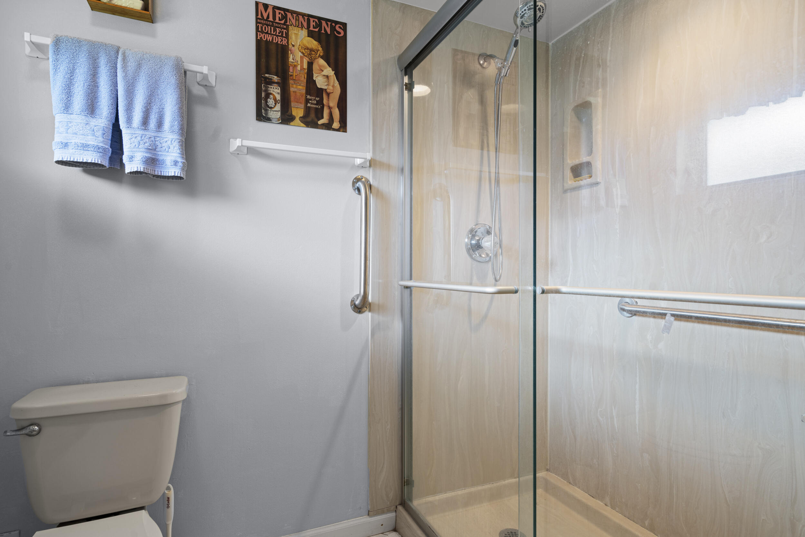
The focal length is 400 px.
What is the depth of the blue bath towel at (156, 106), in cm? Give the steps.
Edges: (151, 53), (153, 177)
Actual size ~ 37.9 cm
Apparent size = sqrt((153 - 151)**2 + (177 - 53)**2) = 124 px
Distance = focal length * actual size / apparent size = 400 * 37.9 / 124 = 122.3 cm
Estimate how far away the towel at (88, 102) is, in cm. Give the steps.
Edges: (84, 39), (81, 166)
Actual size ~ 36.8 cm
Apparent size = sqrt((84 - 81)**2 + (166 - 39)**2) = 127 px
Distance = focal length * actual size / apparent size = 400 * 36.8 / 127 = 115.9 cm
